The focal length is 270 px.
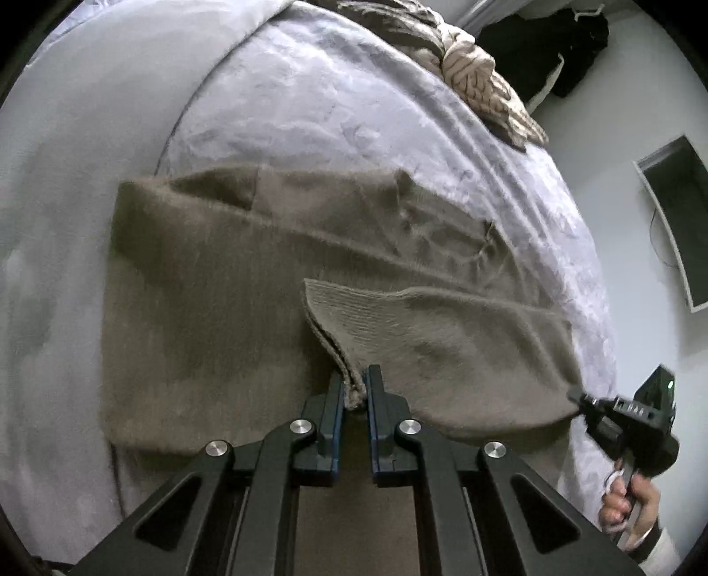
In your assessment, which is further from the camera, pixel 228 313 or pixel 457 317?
pixel 457 317

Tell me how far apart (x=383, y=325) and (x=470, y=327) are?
8.0 centimetres

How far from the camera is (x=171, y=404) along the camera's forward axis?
3.89 inches

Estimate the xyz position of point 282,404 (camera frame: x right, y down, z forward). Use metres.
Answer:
(-0.037, 0.049, 0.121)

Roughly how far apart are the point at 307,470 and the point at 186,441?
73 mm

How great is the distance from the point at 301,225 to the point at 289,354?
0.07 metres

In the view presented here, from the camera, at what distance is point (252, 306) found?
130 mm

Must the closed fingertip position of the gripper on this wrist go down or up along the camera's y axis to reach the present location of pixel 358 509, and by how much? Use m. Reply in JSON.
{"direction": "down", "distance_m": 0.078}

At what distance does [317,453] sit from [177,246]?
0.12 metres

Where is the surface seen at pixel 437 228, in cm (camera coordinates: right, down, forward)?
(6.5, -6.0, 21.5)

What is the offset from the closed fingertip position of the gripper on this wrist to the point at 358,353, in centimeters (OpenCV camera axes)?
(0.0, -0.9, 0.5)

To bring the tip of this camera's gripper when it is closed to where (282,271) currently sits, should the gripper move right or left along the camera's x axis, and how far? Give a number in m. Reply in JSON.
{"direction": "left", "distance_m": 0.041}

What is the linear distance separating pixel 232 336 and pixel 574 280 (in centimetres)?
49.8

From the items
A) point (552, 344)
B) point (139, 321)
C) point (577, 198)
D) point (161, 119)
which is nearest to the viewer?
point (139, 321)

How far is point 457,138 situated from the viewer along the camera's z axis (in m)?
0.27

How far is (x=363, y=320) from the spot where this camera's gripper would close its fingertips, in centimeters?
3.1

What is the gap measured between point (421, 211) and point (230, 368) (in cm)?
17.9

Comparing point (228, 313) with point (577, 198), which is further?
point (577, 198)

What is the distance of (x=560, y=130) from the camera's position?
39.53 inches

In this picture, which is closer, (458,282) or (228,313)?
(228,313)

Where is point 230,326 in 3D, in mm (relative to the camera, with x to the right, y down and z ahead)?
(-63, 12, 123)

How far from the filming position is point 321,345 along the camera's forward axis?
13.8cm

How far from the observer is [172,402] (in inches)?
3.91

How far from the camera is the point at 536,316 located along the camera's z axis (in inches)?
9.95

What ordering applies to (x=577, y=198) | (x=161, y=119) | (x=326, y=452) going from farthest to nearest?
(x=577, y=198) > (x=161, y=119) > (x=326, y=452)

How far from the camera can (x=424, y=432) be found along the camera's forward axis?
74 mm

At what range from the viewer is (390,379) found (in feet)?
0.47
